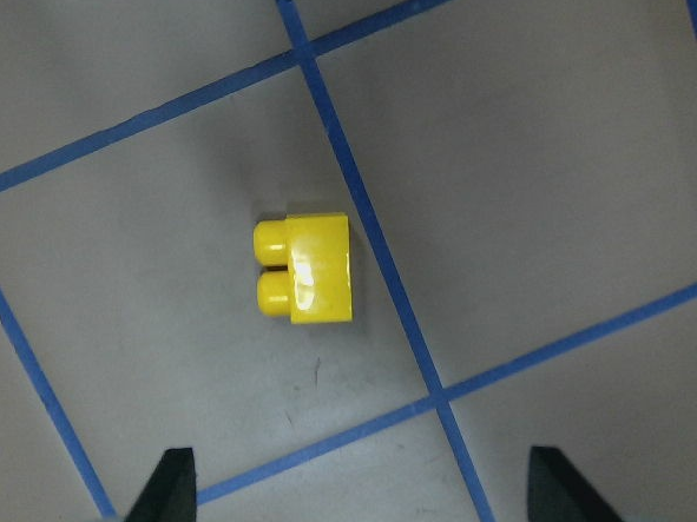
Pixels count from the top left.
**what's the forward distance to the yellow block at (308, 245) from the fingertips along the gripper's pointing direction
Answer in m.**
about 0.163m

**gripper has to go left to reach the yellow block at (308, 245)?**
yes

